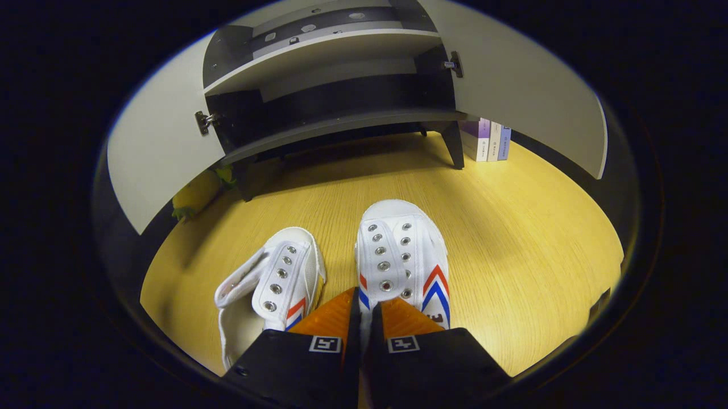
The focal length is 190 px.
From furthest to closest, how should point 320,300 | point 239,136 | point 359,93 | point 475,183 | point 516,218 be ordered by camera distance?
1. point 359,93
2. point 239,136
3. point 475,183
4. point 516,218
5. point 320,300

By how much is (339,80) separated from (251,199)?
458 millimetres

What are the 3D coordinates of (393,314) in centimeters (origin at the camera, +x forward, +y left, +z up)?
(9.9, -1.8, -7.8)

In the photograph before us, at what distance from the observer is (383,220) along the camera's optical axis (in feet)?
0.55

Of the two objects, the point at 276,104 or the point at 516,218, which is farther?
the point at 276,104

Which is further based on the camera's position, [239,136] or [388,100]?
[388,100]

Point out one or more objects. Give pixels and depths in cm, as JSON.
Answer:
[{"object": "wooden floor", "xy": [512, 227], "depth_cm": 19.5}, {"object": "low shelf", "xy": [341, 122], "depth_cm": 26.6}]

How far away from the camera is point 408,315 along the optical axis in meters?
0.10

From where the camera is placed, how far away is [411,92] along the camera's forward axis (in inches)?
17.34

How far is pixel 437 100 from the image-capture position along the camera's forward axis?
33.6 cm

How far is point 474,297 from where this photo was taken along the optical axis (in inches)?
5.52

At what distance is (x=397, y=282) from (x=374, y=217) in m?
0.07

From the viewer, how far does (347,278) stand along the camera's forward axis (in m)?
0.19

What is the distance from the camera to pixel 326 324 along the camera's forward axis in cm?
9.0

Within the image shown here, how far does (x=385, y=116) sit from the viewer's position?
10.10 inches

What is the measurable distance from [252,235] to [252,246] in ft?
0.10

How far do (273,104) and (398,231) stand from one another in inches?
23.49

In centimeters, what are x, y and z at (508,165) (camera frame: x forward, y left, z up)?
(32.5, -34.4, 11.9)
